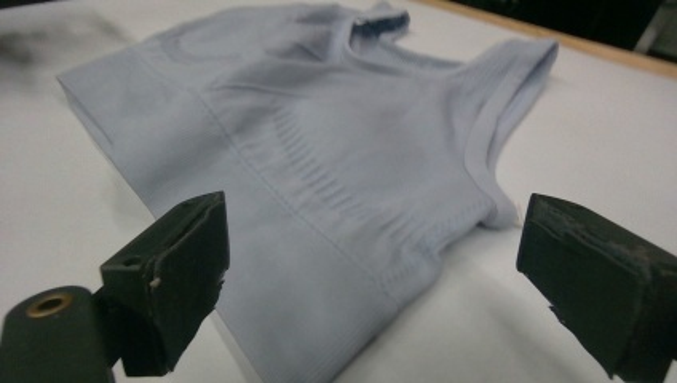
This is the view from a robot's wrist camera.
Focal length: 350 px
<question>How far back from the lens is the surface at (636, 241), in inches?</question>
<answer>I'd say 3 in.</answer>
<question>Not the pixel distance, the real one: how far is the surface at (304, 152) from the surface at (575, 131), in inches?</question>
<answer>Roughly 8 in in a straight line.</answer>
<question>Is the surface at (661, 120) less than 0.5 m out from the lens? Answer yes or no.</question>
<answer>Yes</answer>
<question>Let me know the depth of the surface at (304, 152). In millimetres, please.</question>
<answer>It's roughly 205 mm from the lens.</answer>
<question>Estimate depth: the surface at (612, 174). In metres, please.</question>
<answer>0.22 m from the camera.</answer>
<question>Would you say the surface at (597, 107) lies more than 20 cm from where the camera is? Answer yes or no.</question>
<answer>Yes</answer>
